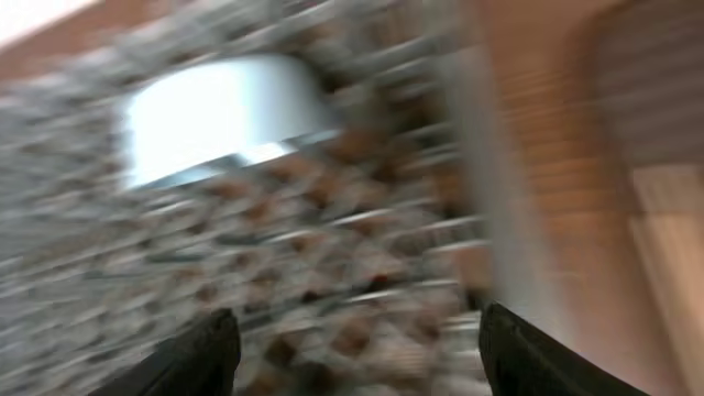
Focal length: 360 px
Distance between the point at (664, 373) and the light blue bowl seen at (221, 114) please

About 11.9 inches

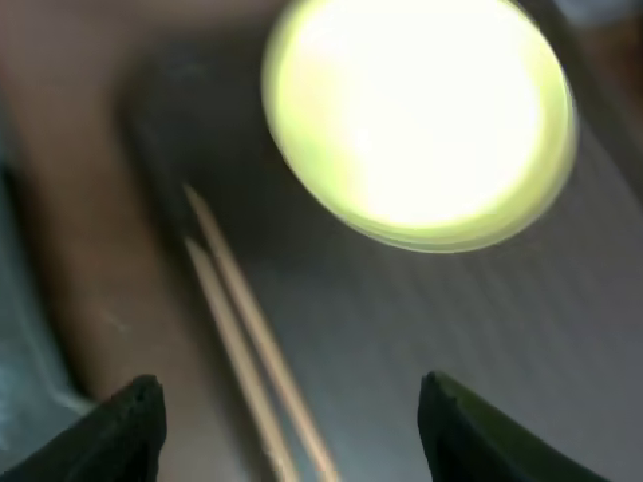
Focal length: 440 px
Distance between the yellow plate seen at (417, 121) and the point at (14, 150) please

About 10.2 inches

